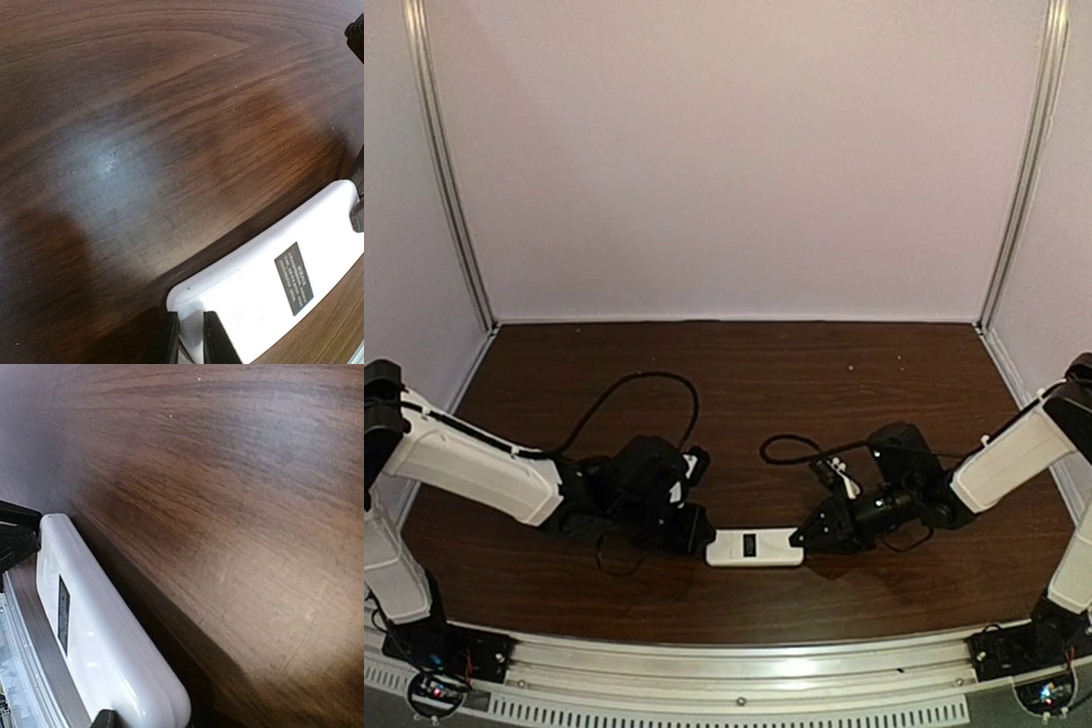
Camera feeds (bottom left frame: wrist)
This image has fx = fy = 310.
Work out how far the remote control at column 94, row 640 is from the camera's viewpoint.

96 mm.

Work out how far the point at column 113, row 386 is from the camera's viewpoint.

118 mm.

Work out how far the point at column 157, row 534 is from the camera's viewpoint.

102 mm.

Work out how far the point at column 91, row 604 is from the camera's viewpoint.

104 mm.

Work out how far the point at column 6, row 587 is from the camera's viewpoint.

393 mm.

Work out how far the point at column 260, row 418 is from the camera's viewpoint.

68 mm.

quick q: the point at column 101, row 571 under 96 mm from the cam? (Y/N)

N.

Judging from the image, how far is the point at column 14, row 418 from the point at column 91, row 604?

297 mm.

